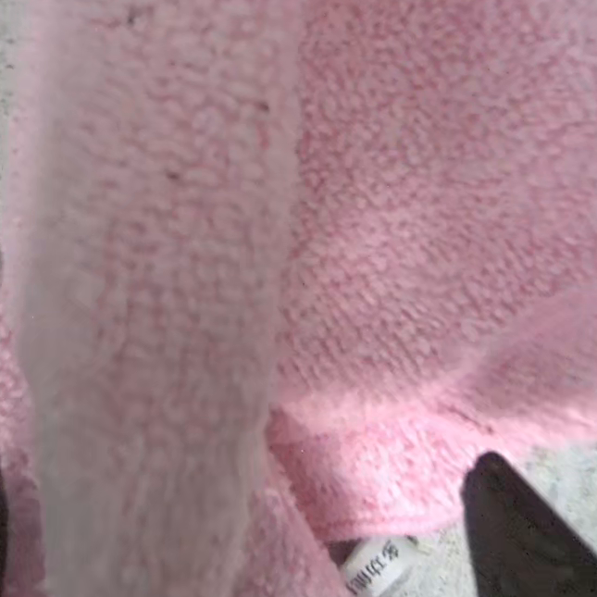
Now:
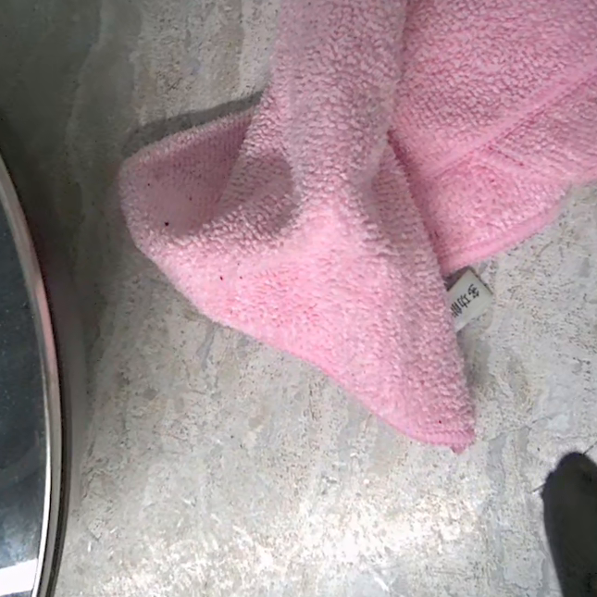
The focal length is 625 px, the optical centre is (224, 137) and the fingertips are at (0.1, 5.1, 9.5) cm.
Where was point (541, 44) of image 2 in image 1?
[542, 231]
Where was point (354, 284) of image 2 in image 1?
out of view
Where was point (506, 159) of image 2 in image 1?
[465, 422]
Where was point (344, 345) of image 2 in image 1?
out of view
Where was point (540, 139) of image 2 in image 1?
[525, 389]
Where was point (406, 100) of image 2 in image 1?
[287, 343]
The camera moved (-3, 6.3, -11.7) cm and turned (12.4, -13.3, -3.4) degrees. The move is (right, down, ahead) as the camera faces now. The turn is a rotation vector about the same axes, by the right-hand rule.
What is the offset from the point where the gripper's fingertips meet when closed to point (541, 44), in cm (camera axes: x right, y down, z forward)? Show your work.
Match in image 1: (542, 231)
Lens distortion: small
Corrected for the turn = (542, 231) rotated by (-12.4, 13.3, 3.4) degrees = (774, 436)
Disparity in y = 436 - 44 = 392 px
Pixels from centre = 436 - 137 = 299 px
Depth = (focal length * move down - pixels from centre * move ahead) / disparity = (625 * 6.3 - 299 * (-11.7)) / 392 = (3937.5 - (-3498.3)) / 392 = 7435.8 / 392 = 19.0 cm
Right of the camera ≈ 9.6 cm
Down from the camera ≈ -2.6 cm
From the fingertips = (right, down, depth) - fingertips = (9.6, -2.6, 19.0) - (0.1, 5.1, 9.5) = (9.5, -7.7, 9.5) cm
Between the fingers? no
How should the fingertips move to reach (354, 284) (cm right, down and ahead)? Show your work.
Match in image 1: out of view, so can't triangulate
Estimated depth ≈ 18.2 cm
Right of the camera ≈ 3.8 cm
Down from the camera ≈ 4.0 cm
From the fingertips = (right, down, depth) - fingertips = (3.8, 4.0, 18.2) - (0.1, 5.1, 9.5) = (3.7, -1.1, 8.7) cm
Between the fingers? no
